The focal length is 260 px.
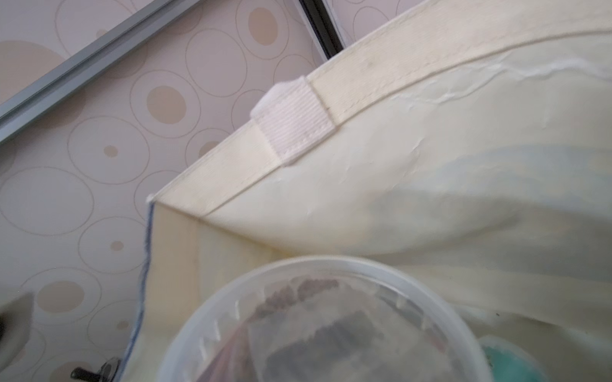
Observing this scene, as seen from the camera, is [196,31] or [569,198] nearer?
[569,198]

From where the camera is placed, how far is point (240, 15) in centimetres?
47.5

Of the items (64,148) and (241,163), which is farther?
(64,148)

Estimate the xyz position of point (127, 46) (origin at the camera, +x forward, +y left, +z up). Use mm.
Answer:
(397, 256, 195)

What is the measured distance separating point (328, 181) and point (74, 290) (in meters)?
0.54

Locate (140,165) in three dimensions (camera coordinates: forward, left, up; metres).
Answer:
(0.464, 0.281, 0.040)

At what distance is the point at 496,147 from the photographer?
0.345 feet

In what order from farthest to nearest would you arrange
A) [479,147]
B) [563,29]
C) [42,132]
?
1. [42,132]
2. [479,147]
3. [563,29]

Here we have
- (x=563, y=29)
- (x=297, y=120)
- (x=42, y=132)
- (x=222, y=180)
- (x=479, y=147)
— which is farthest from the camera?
(x=42, y=132)

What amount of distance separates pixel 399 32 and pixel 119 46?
0.45 m

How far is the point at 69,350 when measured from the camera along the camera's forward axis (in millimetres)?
489

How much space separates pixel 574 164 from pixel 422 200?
0.209 ft

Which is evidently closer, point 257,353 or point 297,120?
point 257,353

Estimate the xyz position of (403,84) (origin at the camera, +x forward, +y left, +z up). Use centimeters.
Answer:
(10.0, -3.9, 3.9)

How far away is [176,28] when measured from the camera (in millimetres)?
439

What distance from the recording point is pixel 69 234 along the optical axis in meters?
0.44

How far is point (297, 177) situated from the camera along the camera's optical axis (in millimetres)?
147

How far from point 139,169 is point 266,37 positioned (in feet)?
1.05

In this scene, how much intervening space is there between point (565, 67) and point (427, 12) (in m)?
0.05

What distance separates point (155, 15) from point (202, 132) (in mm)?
170

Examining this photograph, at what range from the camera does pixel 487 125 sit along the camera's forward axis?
3.95 inches

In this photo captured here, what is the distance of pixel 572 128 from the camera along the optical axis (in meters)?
0.09

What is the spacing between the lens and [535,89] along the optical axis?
86 millimetres
